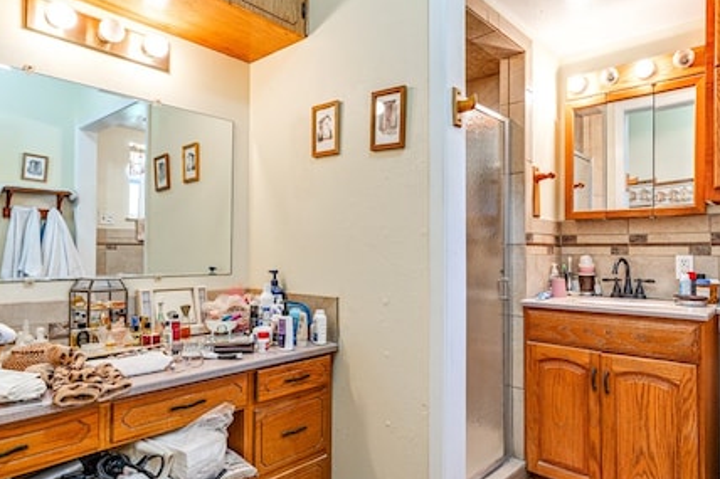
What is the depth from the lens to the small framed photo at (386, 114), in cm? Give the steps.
Opposite edges: (389, 88), (387, 150)
Real size across the view ≈ 24.0 cm
Size in the image = √((389 - 387)² + (150 - 88)²) = 62 px
Focal length ≈ 470 px
Distance = focal length × real size / size in the image = 470 × 24.0 / 62 = 181.9 cm
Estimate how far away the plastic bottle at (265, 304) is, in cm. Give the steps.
Opposite edges: (266, 282), (266, 325)
Real size across the view ≈ 18.5 cm
Size in the image = 325 - 282 = 43 px
Distance = focal length × real size / size in the image = 470 × 18.5 / 43 = 202.2 cm
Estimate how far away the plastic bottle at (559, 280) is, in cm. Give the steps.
Opposite edges: (555, 263), (557, 297)
Real size across the view ≈ 18.7 cm
Size in the image = √((557 - 555)² + (297 - 263)²) = 34 px
Distance = focal length × real size / size in the image = 470 × 18.7 / 34 = 258.5 cm
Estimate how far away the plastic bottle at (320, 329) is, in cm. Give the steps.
Opposite edges: (319, 308), (319, 344)
Real size across the view ≈ 15.3 cm
Size in the image = 344 - 308 = 36 px
Distance = focal length × real size / size in the image = 470 × 15.3 / 36 = 199.8 cm
